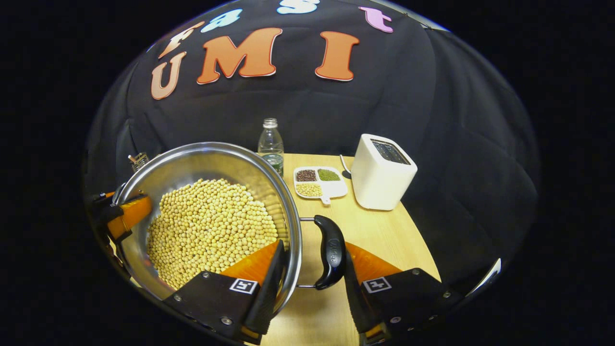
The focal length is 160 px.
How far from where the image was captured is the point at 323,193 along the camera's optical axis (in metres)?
0.414

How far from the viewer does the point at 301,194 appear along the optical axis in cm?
40.2

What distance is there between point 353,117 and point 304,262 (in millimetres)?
598

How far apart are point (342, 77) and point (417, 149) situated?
0.570 meters

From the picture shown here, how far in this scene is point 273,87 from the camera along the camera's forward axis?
477 millimetres

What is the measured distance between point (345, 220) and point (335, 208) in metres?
0.049

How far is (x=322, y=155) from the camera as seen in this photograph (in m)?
0.664

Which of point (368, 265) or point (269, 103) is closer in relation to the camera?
point (368, 265)

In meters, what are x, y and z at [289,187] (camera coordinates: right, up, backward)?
(-0.060, -0.039, -0.446)

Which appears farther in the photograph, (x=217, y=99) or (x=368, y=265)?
(x=217, y=99)

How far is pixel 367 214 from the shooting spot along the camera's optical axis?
37.5 centimetres

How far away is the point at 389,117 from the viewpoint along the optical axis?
1.891ft

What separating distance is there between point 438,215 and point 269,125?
854mm

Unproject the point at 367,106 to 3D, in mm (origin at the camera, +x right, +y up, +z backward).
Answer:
(233, 321, -548)

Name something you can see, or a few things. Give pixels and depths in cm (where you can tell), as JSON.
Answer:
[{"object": "clear bottle", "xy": [271, 142]}, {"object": "white toaster", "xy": [384, 173], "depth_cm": 31.7}]

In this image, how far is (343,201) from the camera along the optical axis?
413mm

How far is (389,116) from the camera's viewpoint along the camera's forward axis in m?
0.574

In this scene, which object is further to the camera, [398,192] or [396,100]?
[396,100]
